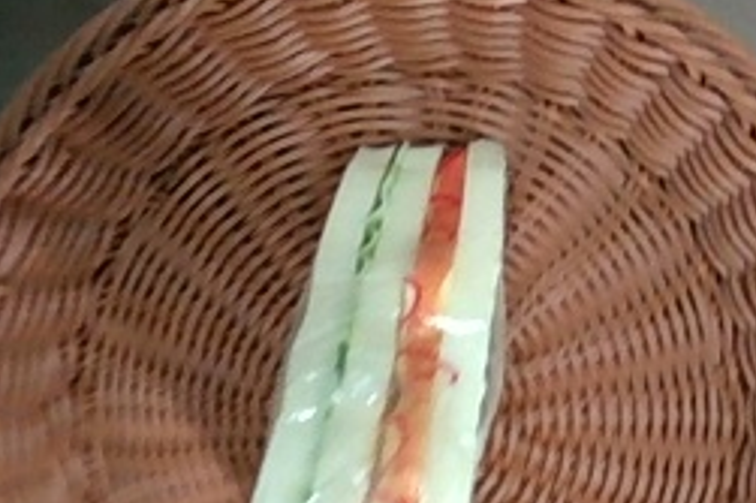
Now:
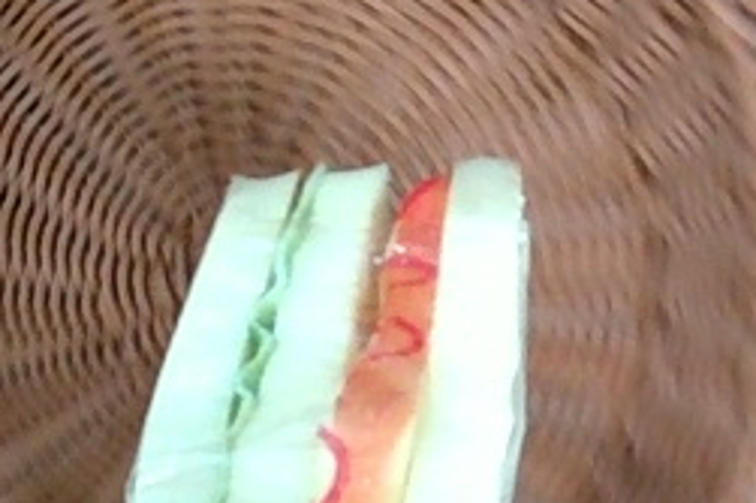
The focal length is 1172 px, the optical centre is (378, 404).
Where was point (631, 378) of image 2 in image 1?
out of view
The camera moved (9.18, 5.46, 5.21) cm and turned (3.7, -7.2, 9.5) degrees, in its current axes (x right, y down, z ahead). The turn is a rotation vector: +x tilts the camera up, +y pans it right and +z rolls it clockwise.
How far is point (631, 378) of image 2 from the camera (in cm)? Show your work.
Same point in image 1: out of view, so can't triangulate
Depth ≈ 30.4 cm
